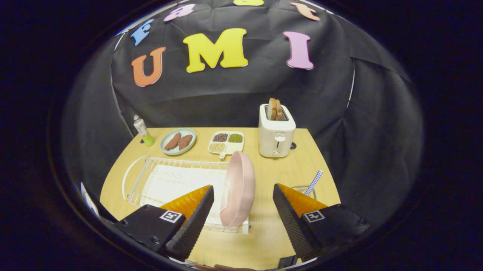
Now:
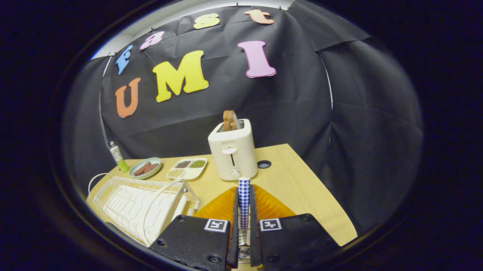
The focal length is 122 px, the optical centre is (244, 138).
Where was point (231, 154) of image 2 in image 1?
[279, 141]
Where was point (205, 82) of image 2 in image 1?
[244, 60]
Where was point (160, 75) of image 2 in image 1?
[193, 46]
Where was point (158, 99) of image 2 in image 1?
[189, 69]
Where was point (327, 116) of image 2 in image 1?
[341, 112]
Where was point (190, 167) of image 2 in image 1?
[229, 141]
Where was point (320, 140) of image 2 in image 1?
[329, 129]
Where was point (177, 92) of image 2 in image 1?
[212, 65]
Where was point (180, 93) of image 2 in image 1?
[216, 67]
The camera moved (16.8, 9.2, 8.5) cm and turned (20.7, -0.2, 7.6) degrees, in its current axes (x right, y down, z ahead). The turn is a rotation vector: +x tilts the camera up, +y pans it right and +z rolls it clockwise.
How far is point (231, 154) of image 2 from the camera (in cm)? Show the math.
In image 1: (279, 141)
Lens distortion: small
With the camera's turn undone = (279, 141) rotated by (-20.7, 0.2, -7.6) degrees = (285, 182)
Parallax in x = 285 - 231 = 54 px
Pixels from centre = 285 - 244 = 41 px
Depth = (focal length · move right - pixels from centre · move ahead) / parallax = (122 · 16.8 - 41 · 8.5) / 54 = (2049.6 - 348.5) / 54 = 1701.1 / 54 = 31.5 cm
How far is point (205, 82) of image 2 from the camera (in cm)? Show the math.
In image 1: (244, 60)
Lens distortion: too large to triangulate
Depth by eye ≈ 55.4 cm
